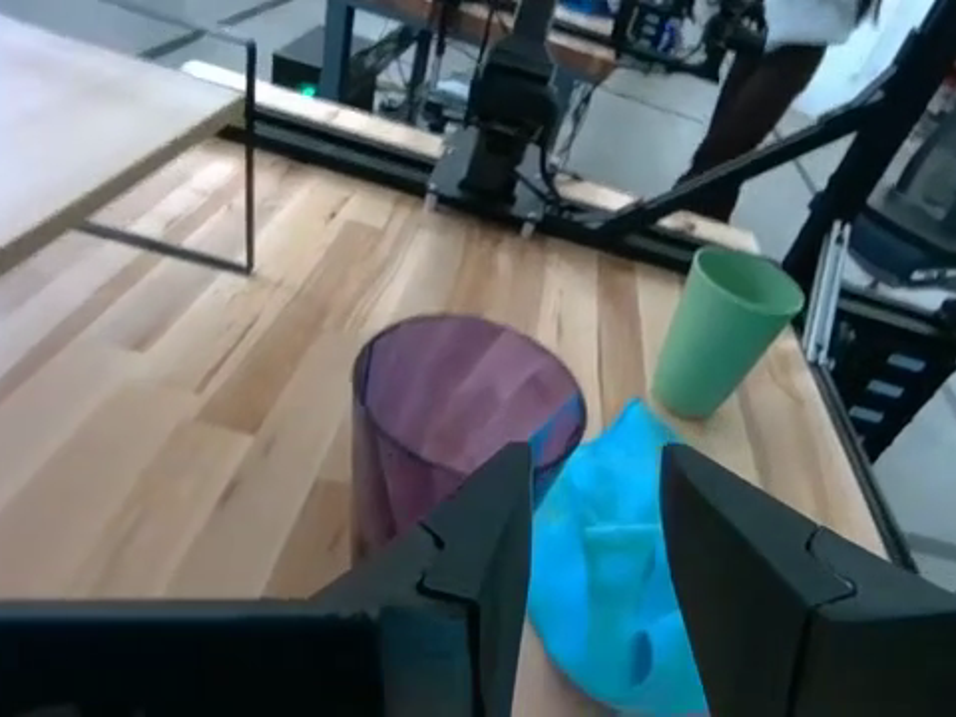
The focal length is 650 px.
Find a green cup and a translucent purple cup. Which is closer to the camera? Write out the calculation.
Green cup: at (739, 305), depth: about 45.1 cm
Translucent purple cup: at (467, 389), depth: about 28.6 cm
Depths: 28.6 < 45.1
Closer to the camera: translucent purple cup
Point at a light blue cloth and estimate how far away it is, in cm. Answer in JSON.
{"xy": [604, 608], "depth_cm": 35.9}
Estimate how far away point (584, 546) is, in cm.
38.1
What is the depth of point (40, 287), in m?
0.44
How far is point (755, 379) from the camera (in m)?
0.62
